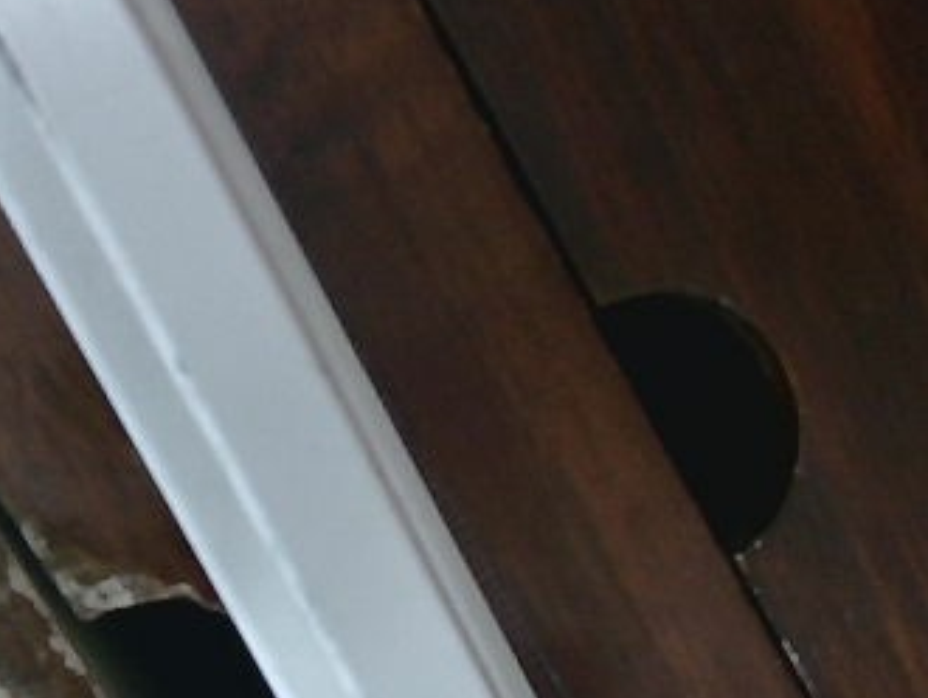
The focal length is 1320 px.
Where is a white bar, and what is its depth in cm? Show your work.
Position in the image: (32, 7)
Endpoints: (216, 590), (416, 481)
Apparent size = √((416 - 216)² + (590 - 481)²) = 228 px
True size ≈ 2.7 cm
Distance = focal length × true size / apparent size = 1320 × 2.7 / 228 = 15.6 cm
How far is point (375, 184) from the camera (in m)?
0.17
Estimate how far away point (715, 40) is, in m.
0.17
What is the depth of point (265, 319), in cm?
14.8
